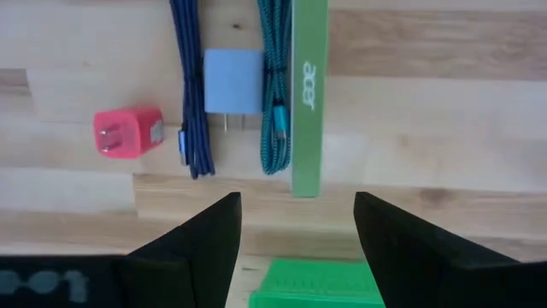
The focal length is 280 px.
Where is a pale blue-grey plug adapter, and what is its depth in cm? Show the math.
Pixel: (231, 81)
Opposite edges: (233, 50), (233, 114)
Apparent size = 114 − 50 = 64 px
Real size ≈ 4.3 cm
Distance from the camera = focal length × real size / apparent size = 280 × 4.3 / 64 = 18.8 cm
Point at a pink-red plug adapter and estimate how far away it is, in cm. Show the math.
Pixel: (128, 133)
Opposite edges: (125, 108), (132, 158)
Apparent size = √((132 − 125)² + (158 − 108)²) = 50 px
Real size ≈ 3.7 cm
Distance from the camera = focal length × real size / apparent size = 280 × 3.7 / 50 = 20.7 cm
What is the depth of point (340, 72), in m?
0.21
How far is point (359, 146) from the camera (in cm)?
22.5
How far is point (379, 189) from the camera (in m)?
0.23
